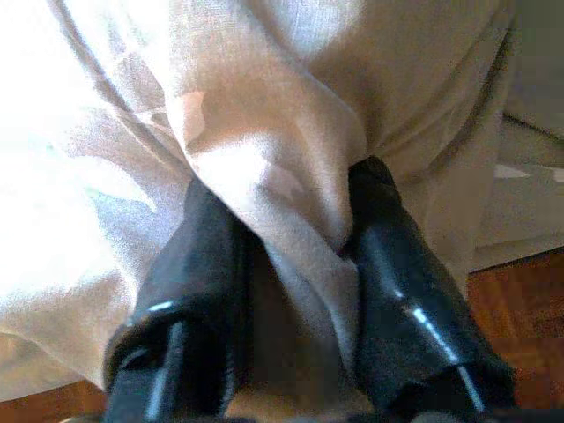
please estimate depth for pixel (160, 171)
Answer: 8.9 cm or so.
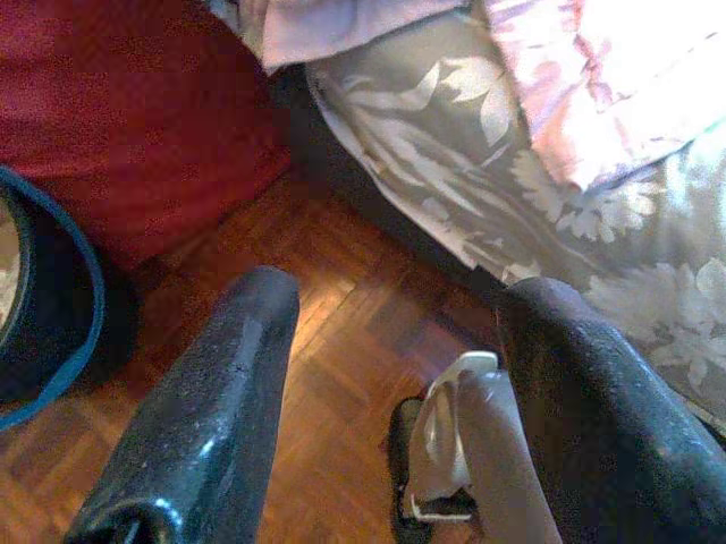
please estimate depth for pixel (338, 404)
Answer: 66.3 cm or so.
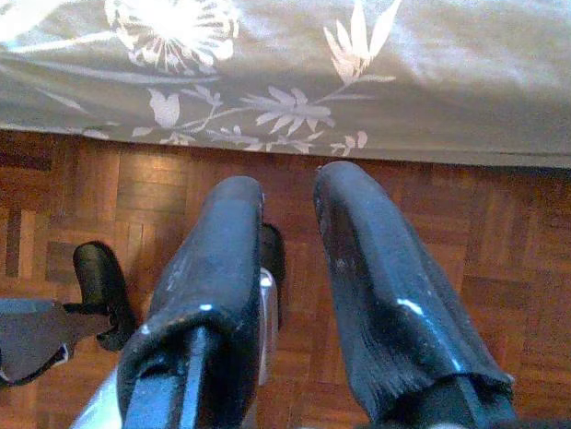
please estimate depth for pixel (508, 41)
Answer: 26.3 cm or so.
